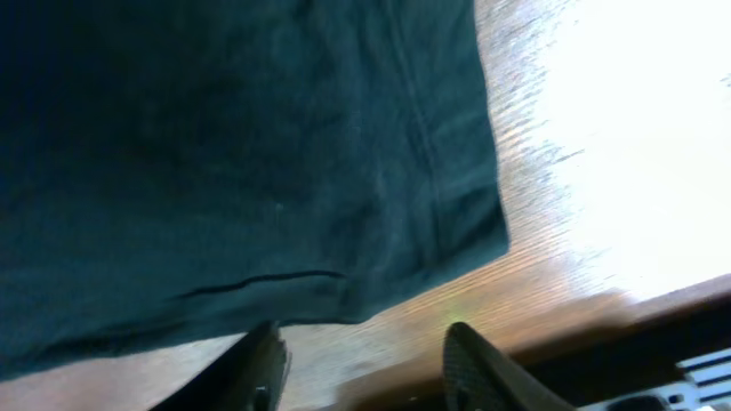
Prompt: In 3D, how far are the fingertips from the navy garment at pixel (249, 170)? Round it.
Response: Roughly 7 cm.

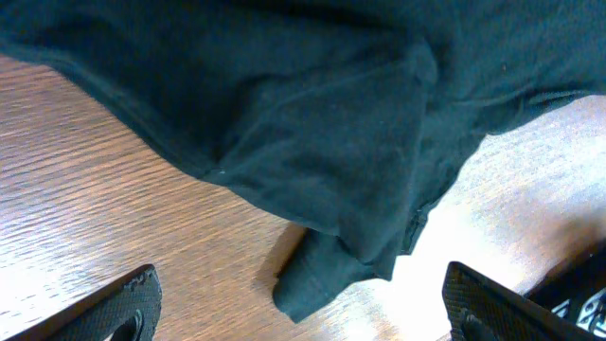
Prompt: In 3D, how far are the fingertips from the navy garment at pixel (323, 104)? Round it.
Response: Roughly 7 cm.

